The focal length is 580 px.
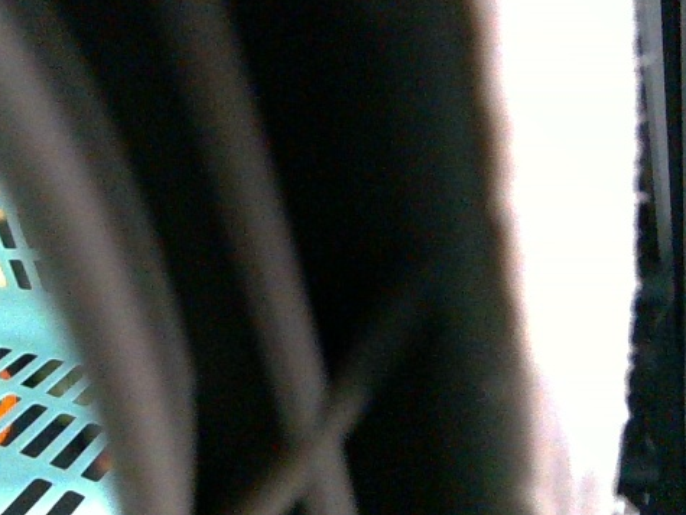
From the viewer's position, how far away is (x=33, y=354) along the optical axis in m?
0.260

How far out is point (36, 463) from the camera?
21.0 centimetres

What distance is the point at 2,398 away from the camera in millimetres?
239

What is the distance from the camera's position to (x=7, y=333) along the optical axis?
0.269 metres
